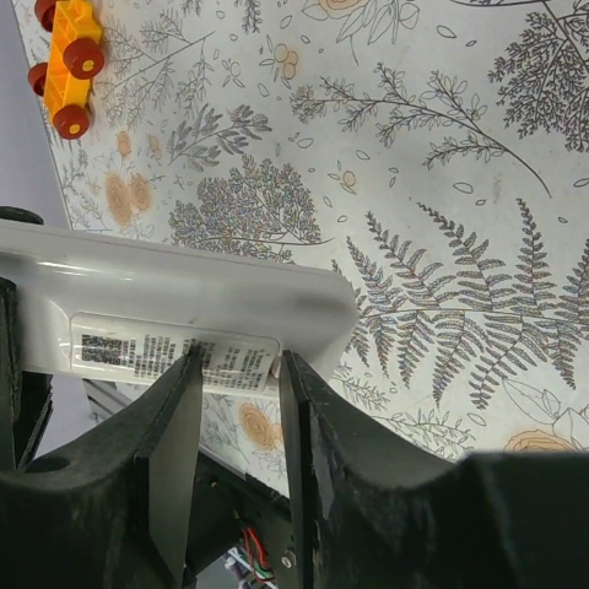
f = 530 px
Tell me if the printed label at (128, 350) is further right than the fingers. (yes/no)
no
